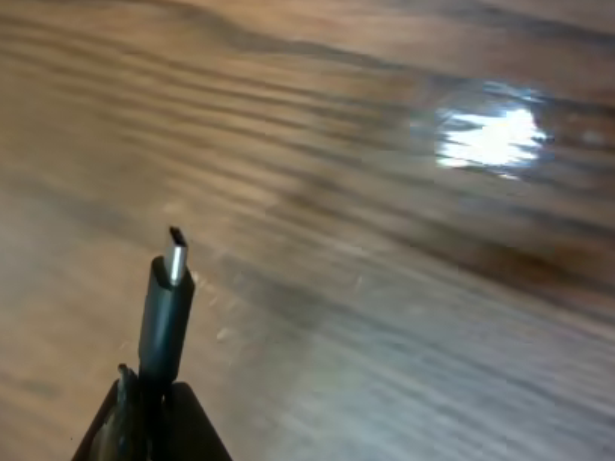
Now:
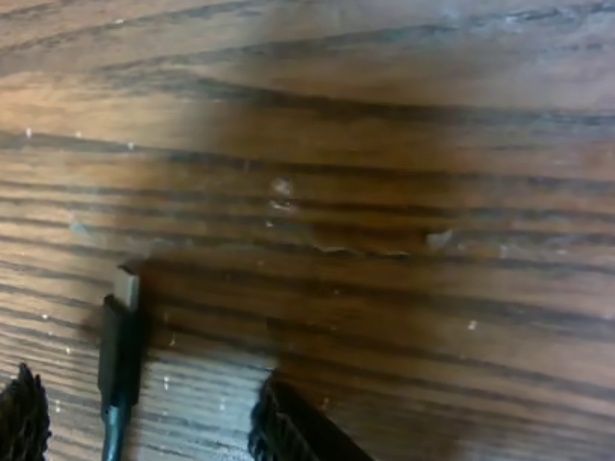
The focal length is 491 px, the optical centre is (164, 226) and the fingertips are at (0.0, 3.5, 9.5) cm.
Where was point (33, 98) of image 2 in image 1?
[305, 8]
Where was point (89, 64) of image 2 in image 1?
out of view
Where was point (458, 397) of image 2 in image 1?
out of view
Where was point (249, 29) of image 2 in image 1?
out of view
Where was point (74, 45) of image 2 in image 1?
out of view
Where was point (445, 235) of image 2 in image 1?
out of view
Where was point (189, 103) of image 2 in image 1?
[465, 28]
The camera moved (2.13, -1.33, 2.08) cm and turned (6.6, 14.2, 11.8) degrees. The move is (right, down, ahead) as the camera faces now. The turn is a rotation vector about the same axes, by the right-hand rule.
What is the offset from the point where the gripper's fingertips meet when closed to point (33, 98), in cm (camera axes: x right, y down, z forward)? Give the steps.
Same point in image 1: (305, 8)
Lens distortion: small
With the camera's turn undone = (305, 8) rotated by (-6.6, -14.2, -11.8) degrees = (139, 67)
Parallax in x = 139 - 33 = 106 px
Pixels from centre = 139 - 164 = -25 px
Depth = (focal length * move right - pixels from centre * move ahead) / parallax = (491 * 2.13 - (-25) * 2.08) / 106 = (1045.83 - (-52)) / 106 = 1097.83 / 106 = 10.4 cm
Right of the camera = (x - centre x) * depth / focal length = (33 - 164) * 10.4 / 491 = -2.8 cm
Down from the camera = (y - centre y) * depth / focal length = (98 - 226) * 10.4 / 491 = -2.7 cm
Offset = (right, down, depth) - fingertips = (-2.8, -2.7, 10.4) - (0.0, 3.5, 9.5) = (-2.8, -6.2, 0.9) cm
Between the fingers? no
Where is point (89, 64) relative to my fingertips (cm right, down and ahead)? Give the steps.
Same point in image 1: out of view, so can't triangulate
Depth by eye ≈ 9.6 cm
Right of the camera = (x - centre x) * depth / focal length = (89 - 164) * 9.6 / 491 = -1.5 cm
Down from the camera = (y - centre y) * depth / focal length = (64 - 226) * 9.6 / 491 = -3.2 cm
Offset = (right, down, depth) - fingertips = (-1.5, -3.2, 9.6) - (0.0, 3.5, 9.5) = (-1.5, -6.7, 0.1) cm
Between the fingers? no
